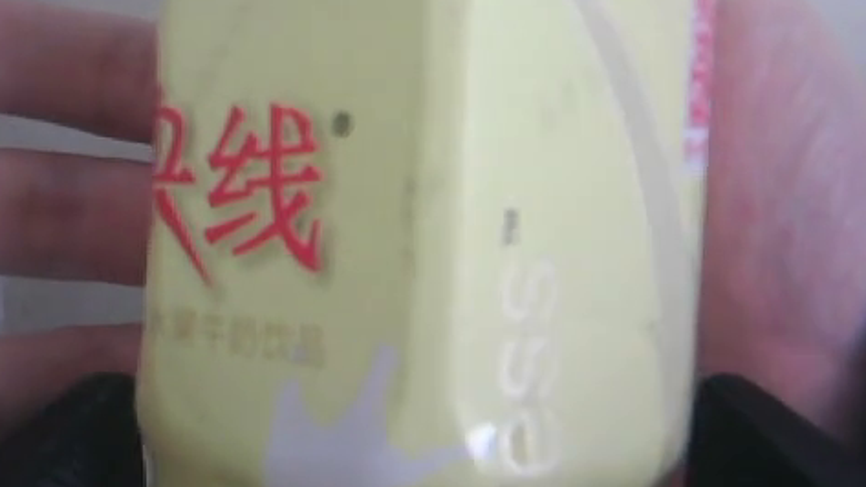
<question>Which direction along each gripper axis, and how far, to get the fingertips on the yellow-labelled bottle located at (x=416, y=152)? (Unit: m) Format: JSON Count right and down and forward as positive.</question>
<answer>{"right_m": -0.002, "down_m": -0.050, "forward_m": -0.027}</answer>
